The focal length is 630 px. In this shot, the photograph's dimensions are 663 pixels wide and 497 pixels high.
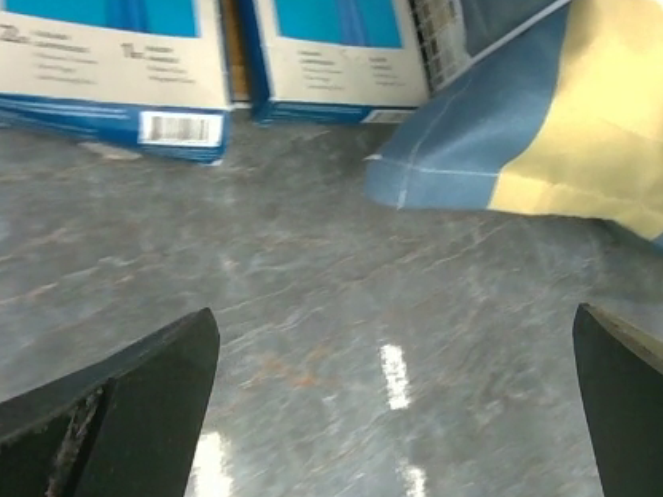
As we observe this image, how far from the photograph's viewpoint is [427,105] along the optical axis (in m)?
0.331

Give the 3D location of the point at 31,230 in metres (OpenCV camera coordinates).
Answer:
(-0.148, -0.009, 0.326)

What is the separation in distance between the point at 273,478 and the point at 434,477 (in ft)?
0.368

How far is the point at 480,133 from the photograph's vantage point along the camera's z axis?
0.302 m

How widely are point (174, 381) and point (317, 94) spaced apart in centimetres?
26.4

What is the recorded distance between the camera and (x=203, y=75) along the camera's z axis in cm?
33.2

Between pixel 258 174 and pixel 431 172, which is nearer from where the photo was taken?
pixel 431 172

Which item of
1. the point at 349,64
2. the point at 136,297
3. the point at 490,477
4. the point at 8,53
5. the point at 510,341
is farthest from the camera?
the point at 510,341

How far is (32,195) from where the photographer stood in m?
0.329

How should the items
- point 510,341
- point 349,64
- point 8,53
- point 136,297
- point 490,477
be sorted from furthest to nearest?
point 510,341 > point 490,477 > point 349,64 > point 136,297 > point 8,53

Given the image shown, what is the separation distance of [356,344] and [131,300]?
0.137 m

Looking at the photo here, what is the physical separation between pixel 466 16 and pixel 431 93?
56mm

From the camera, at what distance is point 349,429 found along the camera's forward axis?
1.257 feet

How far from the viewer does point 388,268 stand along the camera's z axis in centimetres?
42.0

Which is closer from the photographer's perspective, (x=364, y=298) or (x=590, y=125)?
(x=590, y=125)

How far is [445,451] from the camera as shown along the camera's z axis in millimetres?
412

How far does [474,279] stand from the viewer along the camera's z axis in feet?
1.486

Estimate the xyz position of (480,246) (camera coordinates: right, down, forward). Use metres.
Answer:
(0.113, -0.002, 0.463)

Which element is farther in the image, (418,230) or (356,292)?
(418,230)

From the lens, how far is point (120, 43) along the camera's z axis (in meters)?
0.316

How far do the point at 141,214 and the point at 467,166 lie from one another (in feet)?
0.584

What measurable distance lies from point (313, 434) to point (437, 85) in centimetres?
23.6

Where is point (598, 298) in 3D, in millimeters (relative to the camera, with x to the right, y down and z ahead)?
(229, 43, 514)
